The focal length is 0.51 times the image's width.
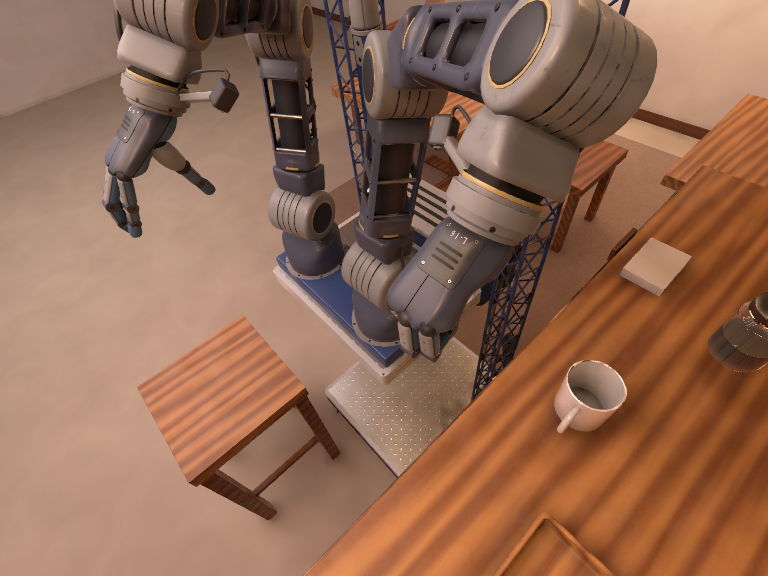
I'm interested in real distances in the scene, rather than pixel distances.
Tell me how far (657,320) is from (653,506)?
1.206 ft

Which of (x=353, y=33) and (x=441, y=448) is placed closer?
(x=353, y=33)

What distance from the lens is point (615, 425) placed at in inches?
27.68

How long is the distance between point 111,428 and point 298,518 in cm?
106.9

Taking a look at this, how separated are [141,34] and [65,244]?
10.570ft

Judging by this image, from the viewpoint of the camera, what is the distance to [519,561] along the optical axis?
589 mm

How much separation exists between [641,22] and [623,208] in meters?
1.40

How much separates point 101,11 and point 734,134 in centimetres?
580.9

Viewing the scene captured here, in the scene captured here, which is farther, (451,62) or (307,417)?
(307,417)

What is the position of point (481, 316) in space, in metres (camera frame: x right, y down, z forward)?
(0.525, 0.153, 2.158)

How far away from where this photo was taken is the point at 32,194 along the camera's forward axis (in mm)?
3325

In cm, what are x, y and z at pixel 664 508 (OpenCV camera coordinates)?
(43.4, 34.1, 62.0)

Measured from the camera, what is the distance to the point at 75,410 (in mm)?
2047

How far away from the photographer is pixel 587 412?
63.9cm

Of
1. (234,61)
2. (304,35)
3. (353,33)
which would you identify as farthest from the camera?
(234,61)

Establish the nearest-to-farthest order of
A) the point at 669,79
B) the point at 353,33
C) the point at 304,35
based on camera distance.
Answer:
the point at 353,33 < the point at 304,35 < the point at 669,79

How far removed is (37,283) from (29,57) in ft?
10.40

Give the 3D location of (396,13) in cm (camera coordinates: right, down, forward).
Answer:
(13.7, -300.4, 438.5)

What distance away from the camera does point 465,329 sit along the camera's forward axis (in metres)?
2.12

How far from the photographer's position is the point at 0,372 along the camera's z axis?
2.24m

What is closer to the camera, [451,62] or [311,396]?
[451,62]

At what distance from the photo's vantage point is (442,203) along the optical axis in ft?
3.57

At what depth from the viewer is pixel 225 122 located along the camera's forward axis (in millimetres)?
3781
